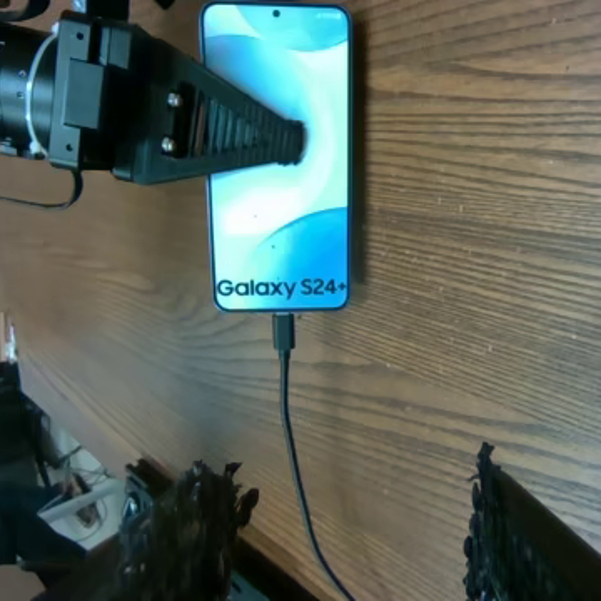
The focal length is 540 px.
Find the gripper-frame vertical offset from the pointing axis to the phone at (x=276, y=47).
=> up 73 millimetres
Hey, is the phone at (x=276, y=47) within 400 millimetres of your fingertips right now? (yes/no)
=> yes
